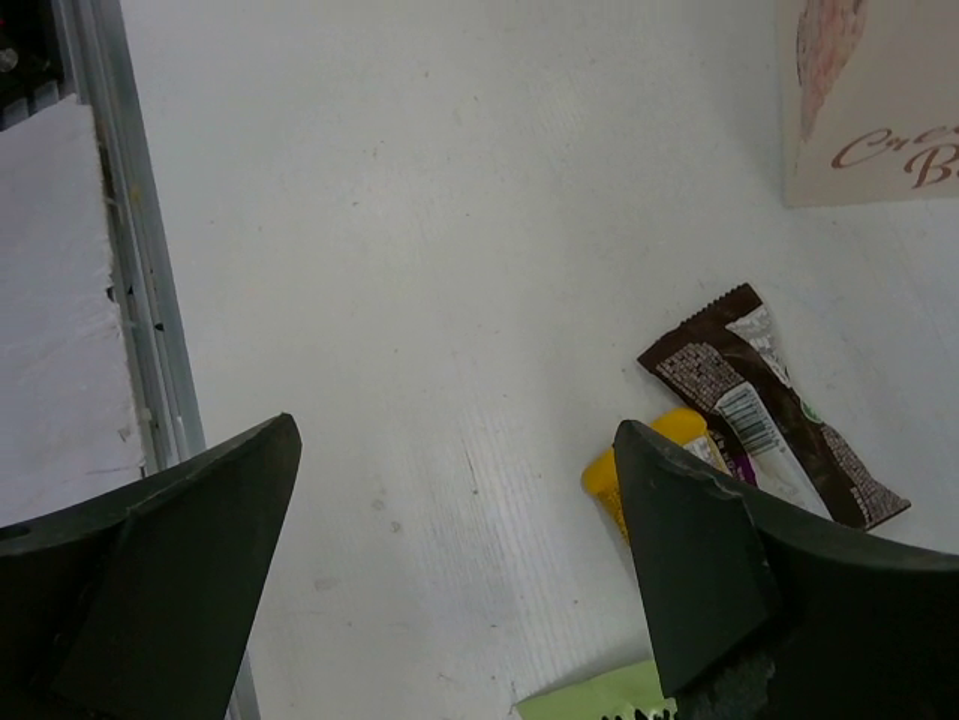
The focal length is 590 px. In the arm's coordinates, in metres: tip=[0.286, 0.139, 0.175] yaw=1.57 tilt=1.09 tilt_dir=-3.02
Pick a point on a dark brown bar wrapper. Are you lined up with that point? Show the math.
Dark brown bar wrapper: pixel (717, 360)
Going straight down, the gripper lands at: (537, 459)
Gap right in the picture: about 0.085 m
Gap up in the picture: about 0.042 m
Picture right, in the arm's axes = (cos(yaw), sin(yaw)) = (cos(1.57), sin(1.57)) = (0.001, 1.000)
Picture up, in the arm's axes = (-sin(yaw), cos(yaw)) = (-1.000, 0.001)
Move = gap right * picture right + gap up * picture up = 0.085 * (0.001, 1.000) + 0.042 * (-1.000, 0.001) = (-0.042, 0.085) m
Target = tip + move = (0.286, 0.139) + (-0.042, 0.085) = (0.244, 0.224) m
Distance to move = sqrt((-0.042)^2 + 0.085^2) = 0.095 m
Lined up (within 0.02 m)? 0.095 >= 0.02, so no
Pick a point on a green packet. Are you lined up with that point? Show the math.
Green packet: pixel (627, 693)
Going straight down, the gripper lands at: (537, 459)
Gap right in the picture: about 0.042 m
Gap up in the picture: about -0.103 m
Picture right, in the arm's axes = (cos(yaw), sin(yaw)) = (cos(1.57), sin(1.57)) = (0.001, 1.000)
Picture up, in the arm's axes = (-sin(yaw), cos(yaw)) = (-1.000, 0.001)
Move = gap right * picture right + gap up * picture up = 0.042 * (0.001, 1.000) + (-0.103) * (-1.000, 0.001) = (0.103, 0.042) m
Target = tip + move = (0.286, 0.139) + (0.103, 0.042) = (0.389, 0.181) m
Distance to move = sqrt(0.103^2 + 0.042^2) = 0.111 m
Lined up (within 0.02 m)? 0.111 >= 0.02, so no
